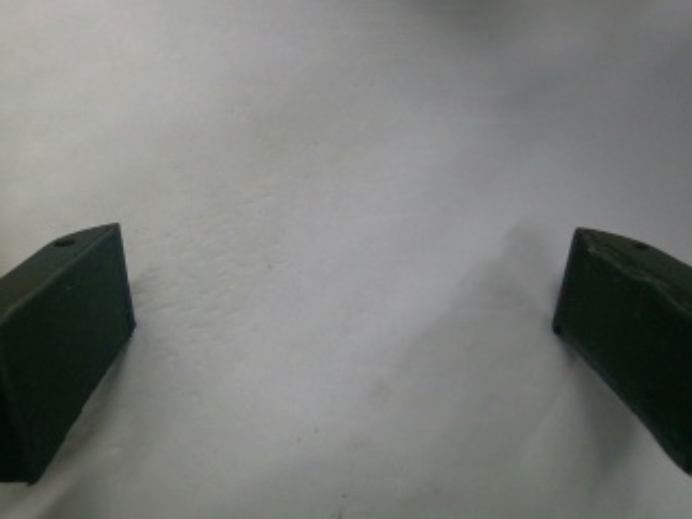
Question: which of the point at (470, 251) and the point at (65, 280) does the camera see from farther away
Answer: the point at (470, 251)

Question: Work out how far the point at (507, 466) is from the camera's viewpoint. Give it in mm.
Answer: 86 millimeters

Question: What is the depth value of the point at (200, 381)? Give it in mm.
Answer: 87 millimeters

Question: From this vantage point, how far off is the point at (321, 349)? Give it in mm.
Answer: 92 millimeters

Question: Need depth of the point at (139, 414) from the camera. Give it in mm.
Answer: 83 millimeters

Question: Find the depth of the point at (461, 318). Give it in mm.
Answer: 98 millimeters

